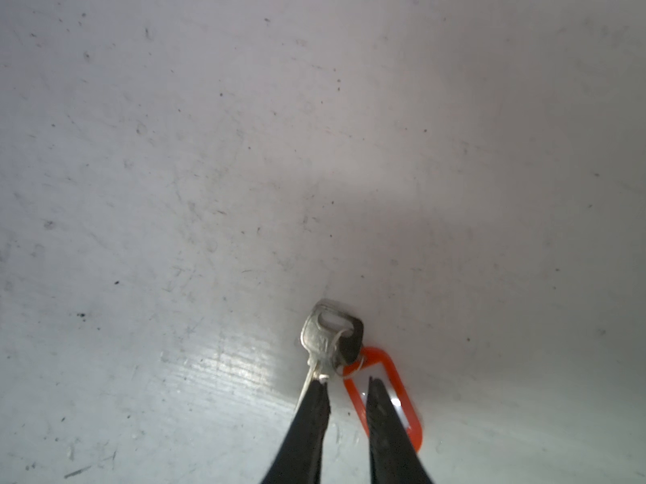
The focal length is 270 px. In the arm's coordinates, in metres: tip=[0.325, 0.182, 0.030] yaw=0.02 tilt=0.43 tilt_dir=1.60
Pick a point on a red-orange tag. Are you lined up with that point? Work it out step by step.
Red-orange tag: pixel (373, 355)
Spot straight below the gripper: (344, 366)
Gap right in the image ≈ 0.012 m
Gap up in the image ≈ 0.003 m
Image right, in the arm's axes = (cos(yaw), sin(yaw)) = (cos(0.02), sin(0.02)) = (1.000, 0.020)
Image up, in the arm's axes = (-sin(yaw), cos(yaw)) = (-0.020, 1.000)
Move = gap right × image right + gap up × image up = 0.012 × (1.000, 0.020) + 0.003 × (-0.020, 1.000) = (0.012, 0.003) m
Goal = tip + move = (0.325, 0.182) + (0.012, 0.003) = (0.337, 0.185) m
Distance to move = √(0.012² + 0.003²) = 0.012 m
Lined up (within 0.02 m)? 0.012 < 0.02, so yes
